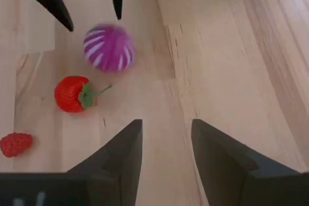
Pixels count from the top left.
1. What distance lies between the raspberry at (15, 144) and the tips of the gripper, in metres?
I'd put it at 0.173 m.
